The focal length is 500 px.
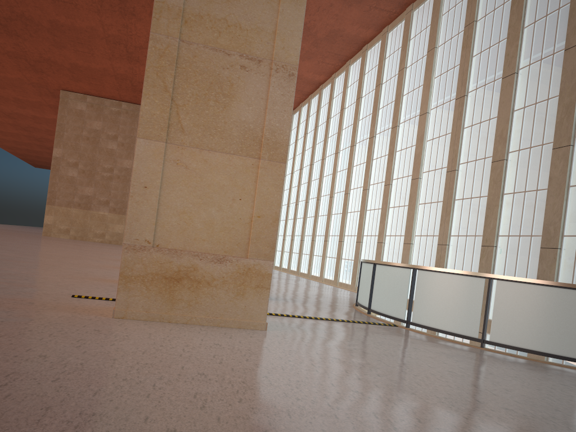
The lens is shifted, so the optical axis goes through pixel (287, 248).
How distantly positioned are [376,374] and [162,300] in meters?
4.53

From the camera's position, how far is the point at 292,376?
685cm

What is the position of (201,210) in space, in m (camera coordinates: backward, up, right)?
(-10.03, 0.78, -1.75)

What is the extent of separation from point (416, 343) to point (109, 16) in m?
35.9

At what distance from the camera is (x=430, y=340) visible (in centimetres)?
1199

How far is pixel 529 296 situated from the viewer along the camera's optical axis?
11.1m

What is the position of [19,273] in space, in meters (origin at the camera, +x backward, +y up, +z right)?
(-15.49, -0.76, -8.34)

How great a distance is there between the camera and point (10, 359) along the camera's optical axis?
5.92m

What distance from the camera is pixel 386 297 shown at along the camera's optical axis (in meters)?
14.9

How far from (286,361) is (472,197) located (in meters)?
16.7

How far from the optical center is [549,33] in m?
18.6

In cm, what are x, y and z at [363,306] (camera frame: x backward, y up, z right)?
(-1670, -195, 254)

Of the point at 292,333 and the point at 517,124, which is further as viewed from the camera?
the point at 517,124

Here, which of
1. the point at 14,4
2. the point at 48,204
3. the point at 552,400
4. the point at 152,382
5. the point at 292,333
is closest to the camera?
the point at 152,382

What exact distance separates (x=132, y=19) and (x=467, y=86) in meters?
25.9

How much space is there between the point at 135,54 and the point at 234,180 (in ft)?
129

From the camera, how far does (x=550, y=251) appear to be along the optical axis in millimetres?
17028

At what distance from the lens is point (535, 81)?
18974mm

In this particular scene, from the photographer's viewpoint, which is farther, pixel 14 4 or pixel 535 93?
pixel 14 4

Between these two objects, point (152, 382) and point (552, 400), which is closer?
point (152, 382)

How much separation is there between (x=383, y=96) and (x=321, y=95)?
14115 mm

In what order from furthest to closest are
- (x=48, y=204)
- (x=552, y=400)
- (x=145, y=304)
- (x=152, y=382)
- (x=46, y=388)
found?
(x=48, y=204), (x=145, y=304), (x=552, y=400), (x=152, y=382), (x=46, y=388)

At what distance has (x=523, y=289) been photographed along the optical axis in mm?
11214
